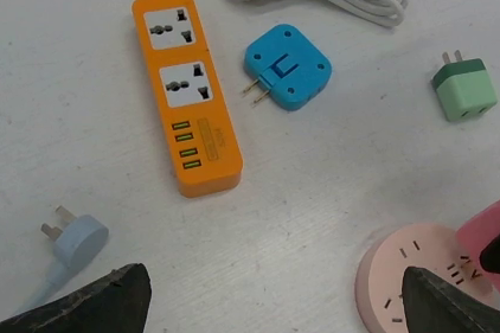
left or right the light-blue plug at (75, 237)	left
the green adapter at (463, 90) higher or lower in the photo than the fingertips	higher
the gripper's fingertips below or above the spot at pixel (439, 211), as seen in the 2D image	below
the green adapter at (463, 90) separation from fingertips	32.2 centimetres
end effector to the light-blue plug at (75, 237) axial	10.4 centimetres
